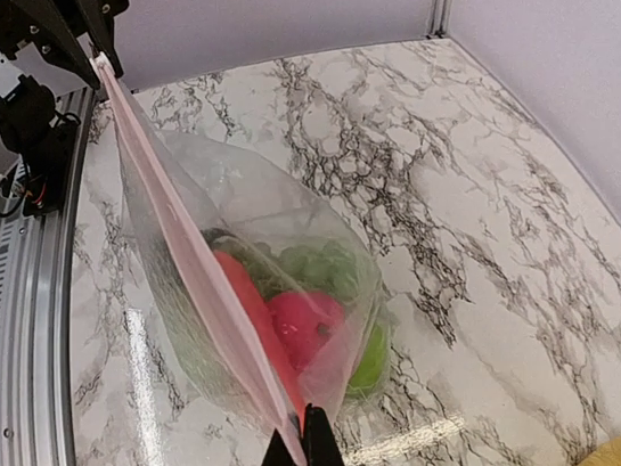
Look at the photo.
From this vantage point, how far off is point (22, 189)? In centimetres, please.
45.8 cm
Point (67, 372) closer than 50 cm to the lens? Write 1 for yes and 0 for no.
1
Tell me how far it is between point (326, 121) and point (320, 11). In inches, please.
11.3 in
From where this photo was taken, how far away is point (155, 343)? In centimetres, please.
36.4 cm
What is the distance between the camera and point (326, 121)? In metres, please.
0.548 m
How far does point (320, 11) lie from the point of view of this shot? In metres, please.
0.670 m
